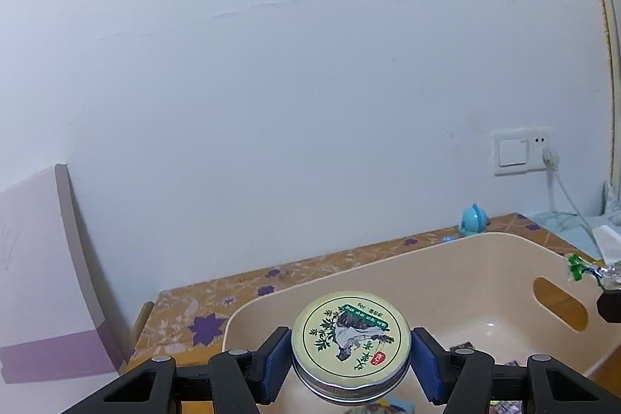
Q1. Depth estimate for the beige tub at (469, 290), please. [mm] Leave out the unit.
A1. 354

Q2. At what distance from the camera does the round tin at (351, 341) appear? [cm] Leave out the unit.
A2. 13.3

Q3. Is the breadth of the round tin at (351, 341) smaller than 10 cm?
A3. yes

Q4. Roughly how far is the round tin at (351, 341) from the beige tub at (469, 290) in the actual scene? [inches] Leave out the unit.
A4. 10.0

